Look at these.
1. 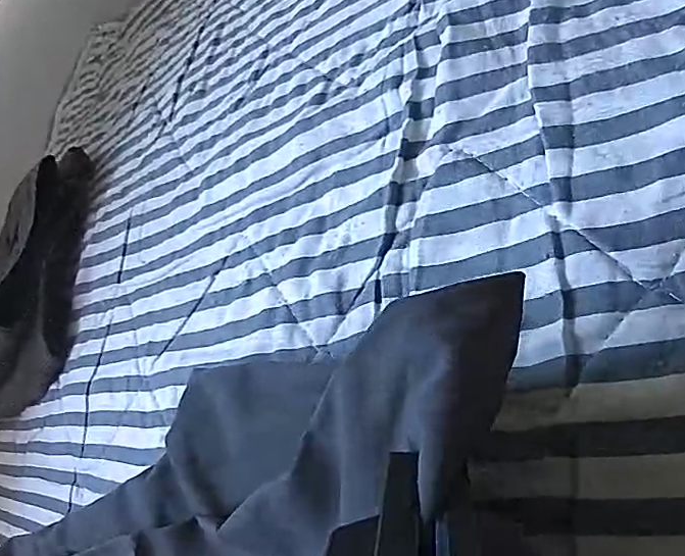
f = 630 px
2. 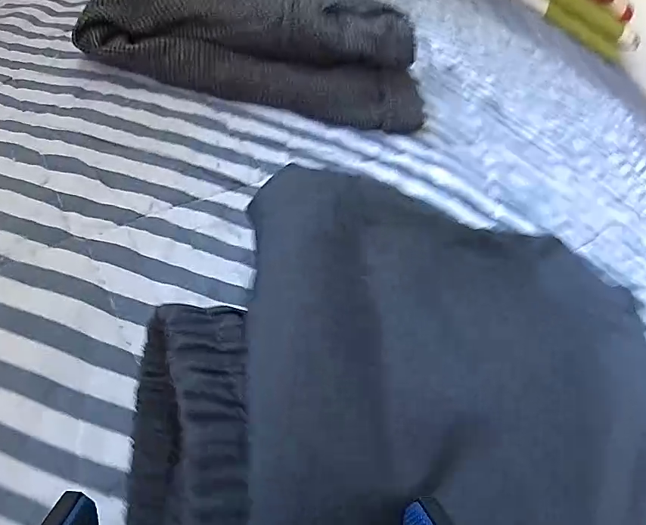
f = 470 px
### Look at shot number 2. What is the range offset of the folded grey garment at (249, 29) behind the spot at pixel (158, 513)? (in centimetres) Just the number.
13.6

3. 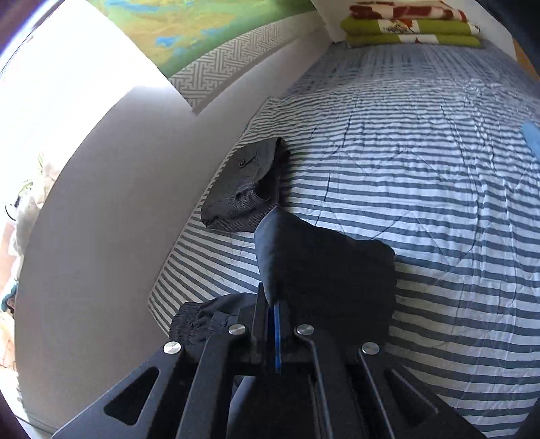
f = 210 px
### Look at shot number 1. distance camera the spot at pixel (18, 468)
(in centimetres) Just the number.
46.5

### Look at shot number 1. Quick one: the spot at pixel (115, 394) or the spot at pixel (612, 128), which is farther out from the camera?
spot at pixel (115, 394)

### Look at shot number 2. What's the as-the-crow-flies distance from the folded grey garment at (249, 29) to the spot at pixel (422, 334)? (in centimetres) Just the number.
19.8

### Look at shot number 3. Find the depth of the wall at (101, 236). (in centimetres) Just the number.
41.3

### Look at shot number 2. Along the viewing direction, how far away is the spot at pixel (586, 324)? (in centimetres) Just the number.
21.2

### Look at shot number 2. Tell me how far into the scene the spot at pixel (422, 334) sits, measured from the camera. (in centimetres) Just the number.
16.7

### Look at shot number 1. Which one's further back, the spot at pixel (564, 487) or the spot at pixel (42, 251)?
spot at pixel (42, 251)

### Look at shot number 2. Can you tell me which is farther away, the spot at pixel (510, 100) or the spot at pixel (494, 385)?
spot at pixel (510, 100)

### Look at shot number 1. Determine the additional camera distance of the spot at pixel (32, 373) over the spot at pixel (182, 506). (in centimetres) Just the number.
19.9

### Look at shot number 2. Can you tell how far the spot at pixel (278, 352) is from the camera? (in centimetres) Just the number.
14.1

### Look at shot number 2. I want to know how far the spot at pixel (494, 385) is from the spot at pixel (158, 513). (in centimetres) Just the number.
12.6

